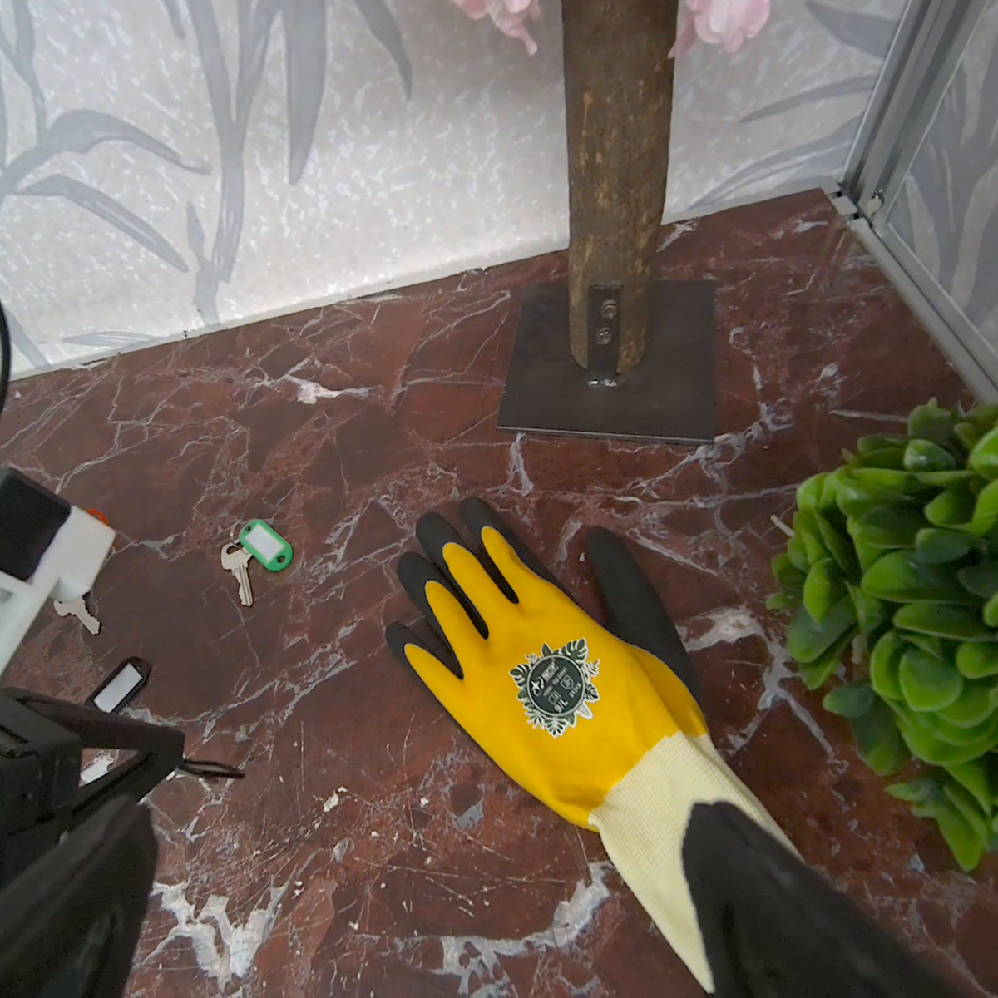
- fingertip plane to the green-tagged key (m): 0.290
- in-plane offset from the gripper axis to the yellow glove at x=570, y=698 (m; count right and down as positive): [+0.076, +0.120]
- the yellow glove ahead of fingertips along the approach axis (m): 0.150
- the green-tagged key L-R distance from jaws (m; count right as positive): -0.116
